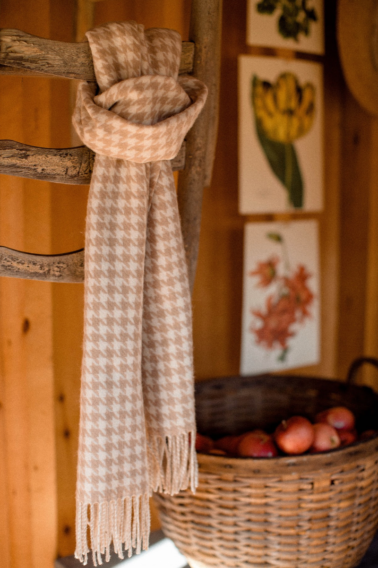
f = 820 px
(1) Before I go further, how long is the botanical print at (279, 135)? Use metres. Tell me briefly.
Solution: Maybe 0.32 meters.
(2) I need the width of the botanical print at (279, 135). Use metres. Tell me briefly.
Solution: My estimate is 0.18 meters.
(3) Determine the physical width of the red apple at (295, 435). Use metres. Tell me briefly.
Solution: The red apple at (295, 435): about 0.07 meters.
(4) Tell me: the red apple at (295, 435) or the cream and tan scarf at (132, 288), which is nearer the camera? Tell me briefly.
Solution: The cream and tan scarf is in front.
(5) depth of the botanical print at (279, 135)
Use metres. Tell me briefly.
Solution: Estimated at 1.76 meters.
(6) what's the real distance the red apple at (295, 435) to the botanical print at (279, 135)
Use metres. Tell me briefly.
Solution: Straight line: 0.67 meters.
